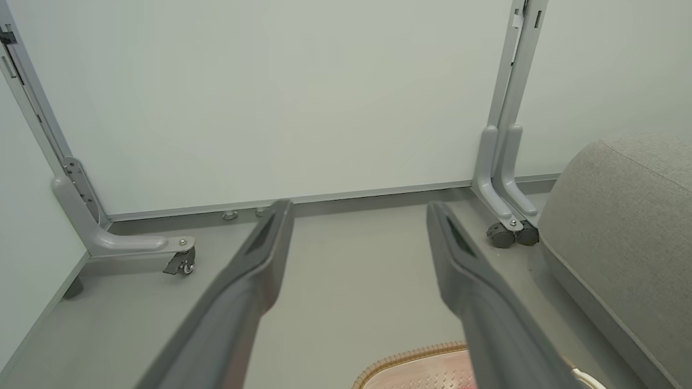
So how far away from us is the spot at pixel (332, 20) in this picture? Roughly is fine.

0.64 metres

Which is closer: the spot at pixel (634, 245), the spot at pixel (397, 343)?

the spot at pixel (634, 245)

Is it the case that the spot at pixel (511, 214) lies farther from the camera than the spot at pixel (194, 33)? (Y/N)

Y

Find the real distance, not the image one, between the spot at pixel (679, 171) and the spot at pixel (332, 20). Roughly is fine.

0.61 metres

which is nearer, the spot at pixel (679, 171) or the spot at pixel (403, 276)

the spot at pixel (679, 171)

